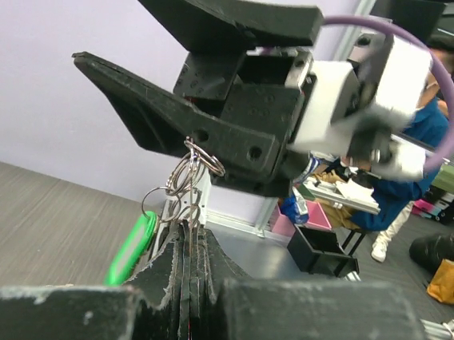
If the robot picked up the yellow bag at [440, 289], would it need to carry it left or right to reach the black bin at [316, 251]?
left
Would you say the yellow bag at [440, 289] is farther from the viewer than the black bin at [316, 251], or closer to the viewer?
farther
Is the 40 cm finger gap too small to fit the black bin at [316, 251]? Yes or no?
no
